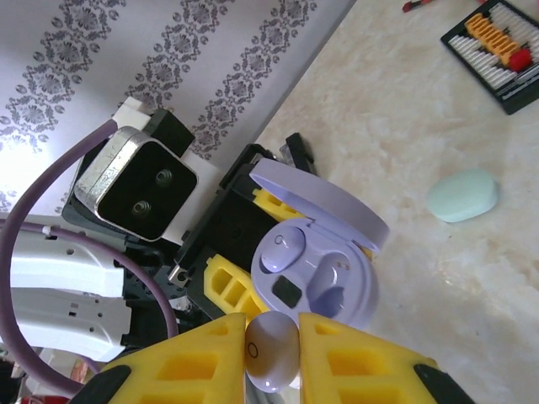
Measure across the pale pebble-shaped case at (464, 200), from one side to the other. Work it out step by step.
Physical size ≈ 4.4 cm
Opposite edges: (455, 173), (470, 218)
Apparent size = √((470 − 455)² + (218 − 173)²) = 47 px
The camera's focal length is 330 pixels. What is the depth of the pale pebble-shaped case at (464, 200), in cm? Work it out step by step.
Depth = focal length × physical size ÷ apparent size = 330 × 4.4 ÷ 47 = 30.9 cm
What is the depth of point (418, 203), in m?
0.353
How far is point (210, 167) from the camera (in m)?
0.198
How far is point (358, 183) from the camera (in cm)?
42.5
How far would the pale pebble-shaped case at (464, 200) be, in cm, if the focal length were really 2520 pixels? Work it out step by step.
Depth = focal length × physical size ÷ apparent size = 2520 × 4.4 ÷ 47 = 235.9 cm
